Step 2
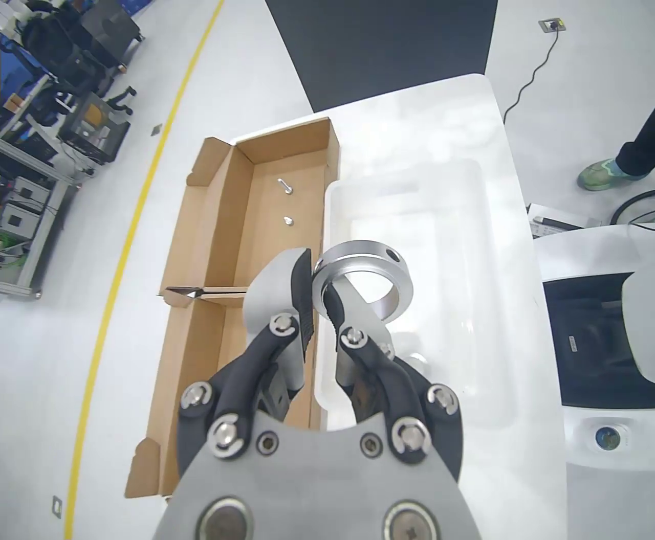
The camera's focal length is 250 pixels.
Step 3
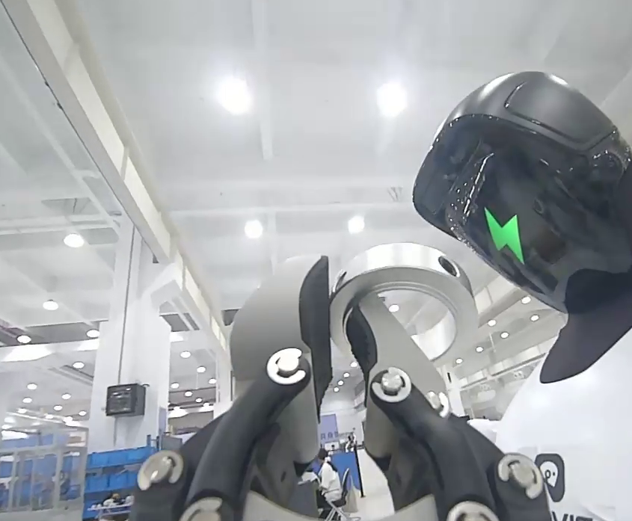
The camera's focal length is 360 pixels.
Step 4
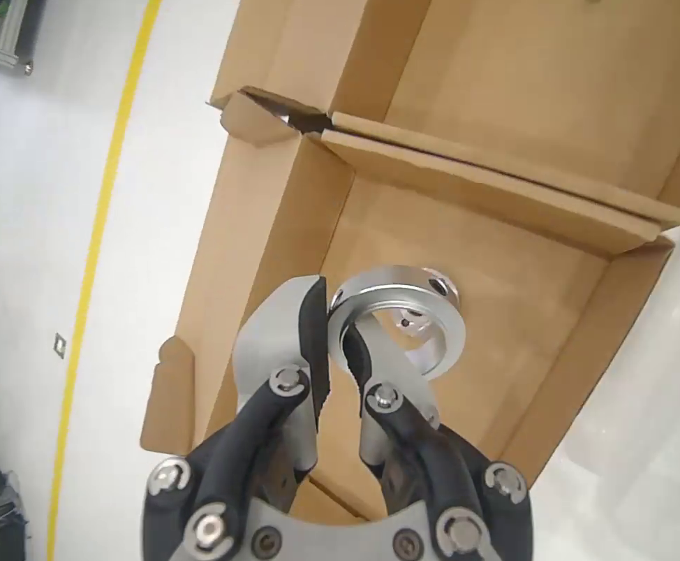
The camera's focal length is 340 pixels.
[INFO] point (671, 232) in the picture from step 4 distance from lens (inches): 8
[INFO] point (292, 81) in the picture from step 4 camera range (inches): 12
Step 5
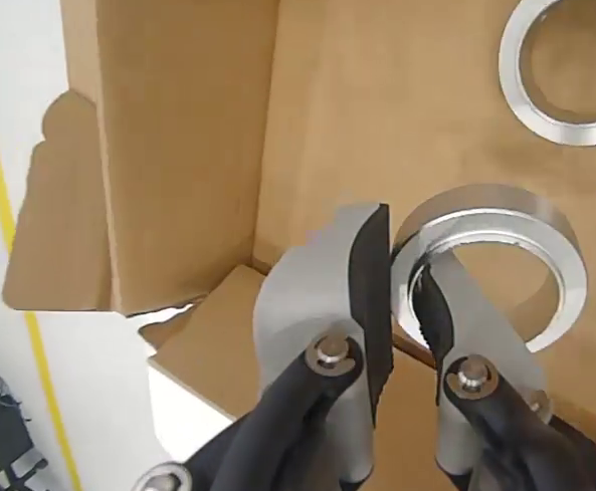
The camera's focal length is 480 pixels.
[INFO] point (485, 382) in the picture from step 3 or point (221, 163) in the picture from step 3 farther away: point (485, 382) in the picture from step 3
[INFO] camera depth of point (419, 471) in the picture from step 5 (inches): 7
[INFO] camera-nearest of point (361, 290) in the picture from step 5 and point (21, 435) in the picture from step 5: point (361, 290) in the picture from step 5
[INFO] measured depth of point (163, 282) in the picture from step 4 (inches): 57
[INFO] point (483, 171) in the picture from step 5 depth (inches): 6
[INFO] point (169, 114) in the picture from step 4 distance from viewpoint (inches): 56
